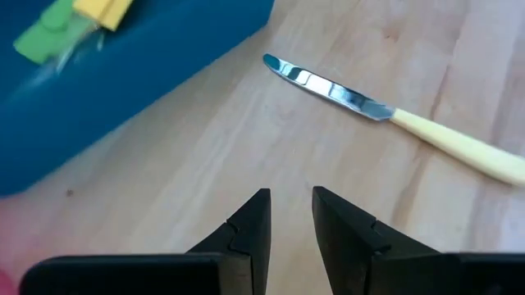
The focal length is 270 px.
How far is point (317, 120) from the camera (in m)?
0.19
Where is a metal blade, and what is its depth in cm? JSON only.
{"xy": [340, 94], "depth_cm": 19.9}
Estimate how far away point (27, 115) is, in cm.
11.8
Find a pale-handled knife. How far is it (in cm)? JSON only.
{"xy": [500, 164], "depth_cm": 18.3}
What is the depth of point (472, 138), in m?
0.19
